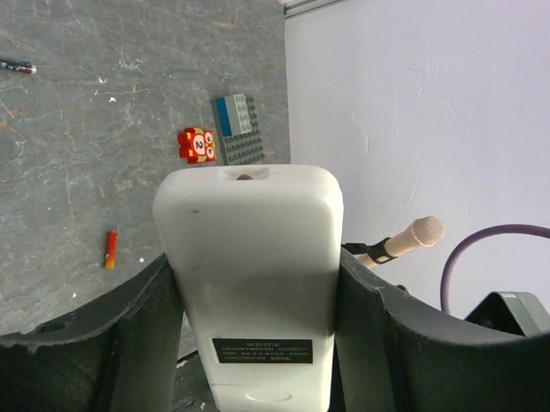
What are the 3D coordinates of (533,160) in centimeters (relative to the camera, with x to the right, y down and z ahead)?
(49.8, -8.7, 72.2)

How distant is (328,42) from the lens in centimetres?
91.2

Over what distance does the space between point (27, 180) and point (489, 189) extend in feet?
2.581

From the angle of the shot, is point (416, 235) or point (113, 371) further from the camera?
point (416, 235)

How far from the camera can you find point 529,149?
724 millimetres

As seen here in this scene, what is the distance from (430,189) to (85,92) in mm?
686

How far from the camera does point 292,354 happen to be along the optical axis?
0.453 ft

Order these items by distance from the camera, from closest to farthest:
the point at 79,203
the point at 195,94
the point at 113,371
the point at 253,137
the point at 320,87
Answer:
the point at 113,371 → the point at 79,203 → the point at 195,94 → the point at 253,137 → the point at 320,87

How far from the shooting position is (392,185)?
847 millimetres

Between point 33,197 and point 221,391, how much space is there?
1.010 feet

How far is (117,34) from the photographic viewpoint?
1.491ft

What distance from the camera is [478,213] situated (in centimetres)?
76.7

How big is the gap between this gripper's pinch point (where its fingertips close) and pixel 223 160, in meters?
0.503

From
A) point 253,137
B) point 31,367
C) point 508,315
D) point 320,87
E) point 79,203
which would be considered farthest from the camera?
point 320,87

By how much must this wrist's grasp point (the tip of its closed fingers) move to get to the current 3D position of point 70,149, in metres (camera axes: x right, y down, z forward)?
(-0.216, -0.081, 0.244)

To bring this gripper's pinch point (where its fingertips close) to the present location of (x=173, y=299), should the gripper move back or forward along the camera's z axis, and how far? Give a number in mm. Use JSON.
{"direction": "back", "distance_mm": 33}

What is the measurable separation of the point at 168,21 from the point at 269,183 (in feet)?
1.750

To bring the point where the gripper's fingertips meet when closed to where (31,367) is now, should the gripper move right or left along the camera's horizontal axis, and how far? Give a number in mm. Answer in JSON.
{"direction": "left", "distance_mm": 26}

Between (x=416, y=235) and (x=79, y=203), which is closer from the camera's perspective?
(x=79, y=203)

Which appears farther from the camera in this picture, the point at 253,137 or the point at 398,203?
the point at 398,203

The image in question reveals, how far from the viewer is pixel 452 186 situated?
0.789 meters

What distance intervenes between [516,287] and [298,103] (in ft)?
2.073

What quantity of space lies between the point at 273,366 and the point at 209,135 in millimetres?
482

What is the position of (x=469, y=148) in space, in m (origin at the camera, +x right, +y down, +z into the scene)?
(0.402, -0.120, 0.773)

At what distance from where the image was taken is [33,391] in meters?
0.051

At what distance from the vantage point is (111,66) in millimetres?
445

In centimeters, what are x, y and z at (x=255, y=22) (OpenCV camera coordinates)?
(-4.1, -38.4, 76.9)
